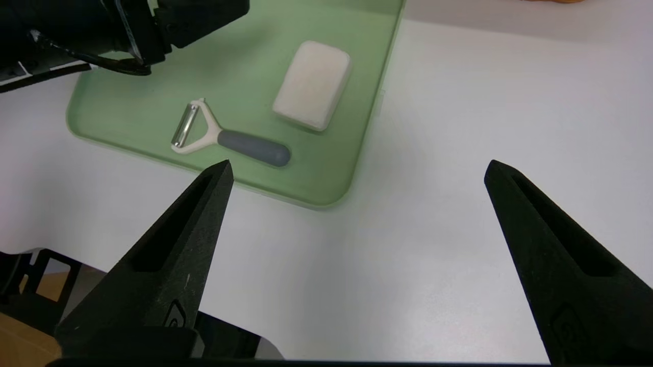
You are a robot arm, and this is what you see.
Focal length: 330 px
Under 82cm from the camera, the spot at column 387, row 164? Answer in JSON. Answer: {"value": true}
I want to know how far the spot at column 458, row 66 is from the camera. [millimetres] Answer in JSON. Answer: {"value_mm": 343}
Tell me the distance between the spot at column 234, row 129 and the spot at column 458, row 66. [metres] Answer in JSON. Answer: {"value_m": 0.253}
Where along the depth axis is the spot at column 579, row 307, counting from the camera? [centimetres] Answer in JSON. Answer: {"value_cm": 6.8}
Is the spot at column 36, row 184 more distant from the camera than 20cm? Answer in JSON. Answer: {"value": true}
